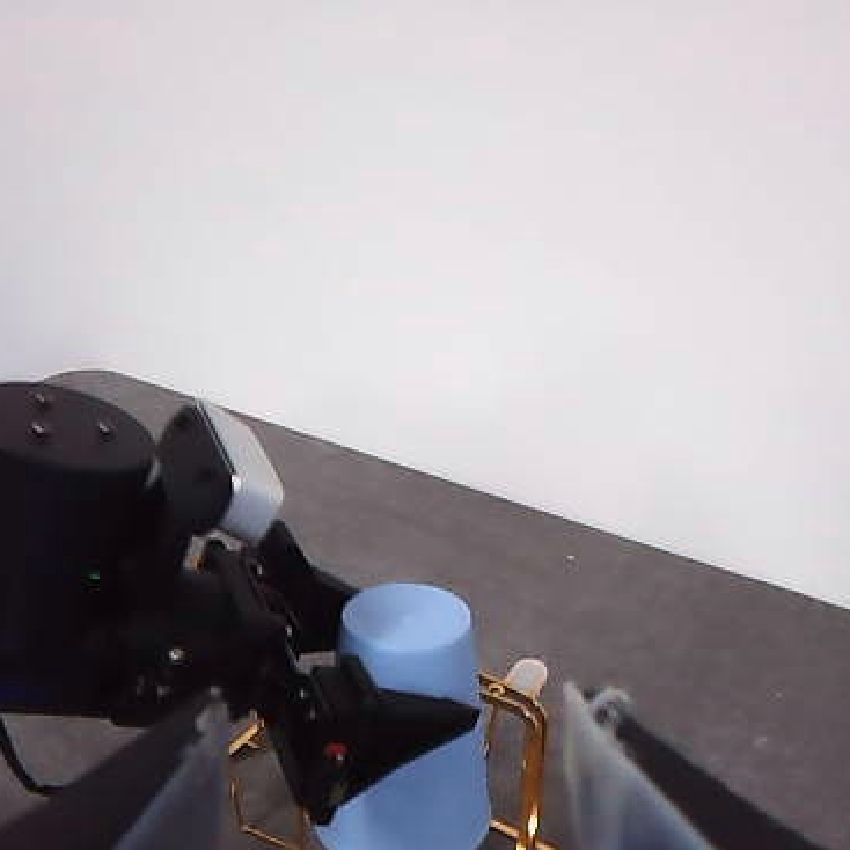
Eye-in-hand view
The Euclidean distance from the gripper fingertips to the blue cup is 32.1 centimeters.
